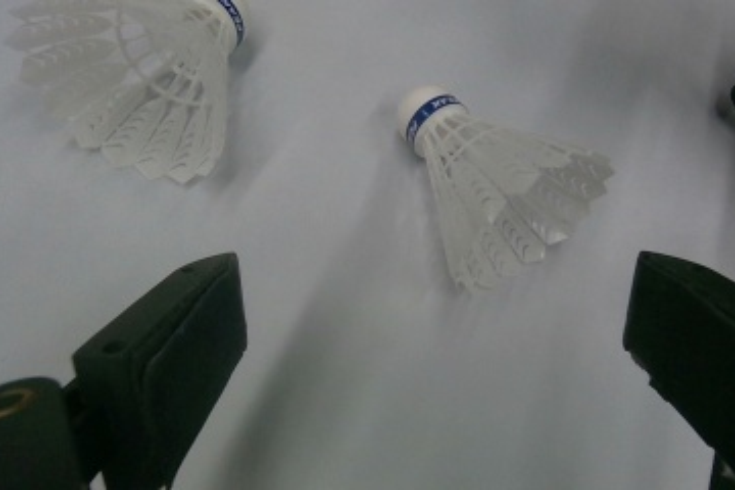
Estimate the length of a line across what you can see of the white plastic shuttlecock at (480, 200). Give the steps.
Actual size ~ 5.5 cm
Edges: (451, 271), (510, 130)
Size in the image = sqrt((510 - 451)**2 + (271 - 130)**2) = 153 px
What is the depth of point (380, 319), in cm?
16.0
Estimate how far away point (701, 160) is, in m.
0.22
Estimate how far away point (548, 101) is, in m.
0.22
